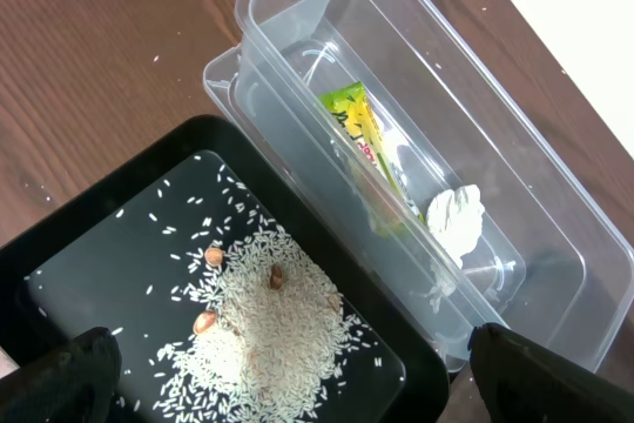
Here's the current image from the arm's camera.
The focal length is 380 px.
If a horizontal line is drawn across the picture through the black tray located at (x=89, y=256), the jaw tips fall below it.
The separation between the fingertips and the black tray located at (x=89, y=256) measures 21.8 centimeters.
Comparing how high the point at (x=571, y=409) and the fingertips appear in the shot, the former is lower.
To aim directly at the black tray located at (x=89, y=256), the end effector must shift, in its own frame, down.
